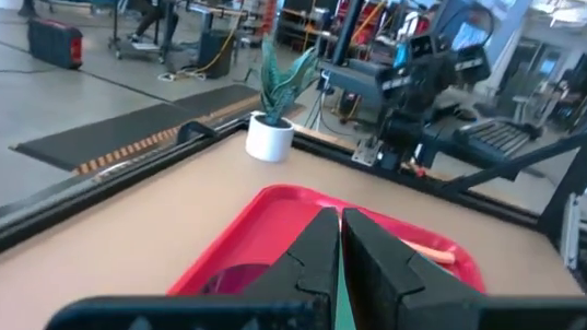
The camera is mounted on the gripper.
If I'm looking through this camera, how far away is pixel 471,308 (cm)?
3.7 cm from the camera.

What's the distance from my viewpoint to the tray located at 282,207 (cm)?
Looks like 56.9 cm.

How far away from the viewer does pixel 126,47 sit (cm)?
About 487.9 cm from the camera.

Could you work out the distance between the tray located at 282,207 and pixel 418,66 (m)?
The distance is about 0.332 m.

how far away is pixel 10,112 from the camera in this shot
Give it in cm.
Maybe 276.2 cm.

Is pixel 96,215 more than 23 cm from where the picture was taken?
yes

